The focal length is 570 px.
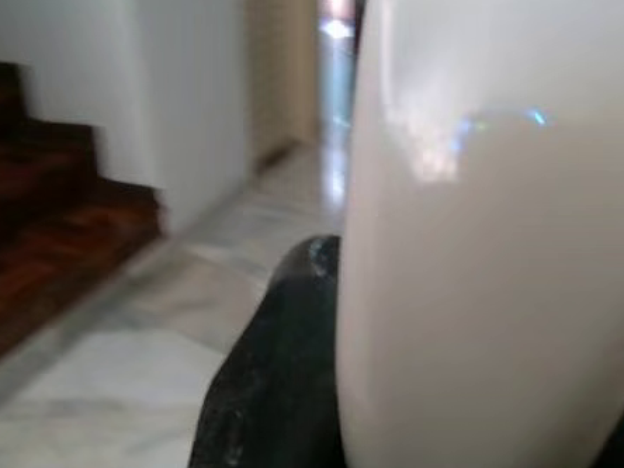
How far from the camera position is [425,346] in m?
0.061

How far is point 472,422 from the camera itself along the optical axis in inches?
2.43

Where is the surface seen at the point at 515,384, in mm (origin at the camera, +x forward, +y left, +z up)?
(61, -22, -16)

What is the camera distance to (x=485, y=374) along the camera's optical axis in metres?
0.061

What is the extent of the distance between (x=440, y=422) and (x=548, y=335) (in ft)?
0.050

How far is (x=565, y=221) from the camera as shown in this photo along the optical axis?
0.053 metres

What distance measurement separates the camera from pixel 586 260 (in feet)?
0.177

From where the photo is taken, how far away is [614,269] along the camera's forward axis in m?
0.054

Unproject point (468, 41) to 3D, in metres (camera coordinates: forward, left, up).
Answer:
(0.053, -0.014, 0.018)

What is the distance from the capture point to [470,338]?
0.197 ft

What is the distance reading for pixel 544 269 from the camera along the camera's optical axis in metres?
0.055

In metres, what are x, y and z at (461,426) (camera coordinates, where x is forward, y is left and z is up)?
(0.062, -0.017, -0.021)

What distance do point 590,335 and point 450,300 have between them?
15mm

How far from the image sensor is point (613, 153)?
5.1 cm
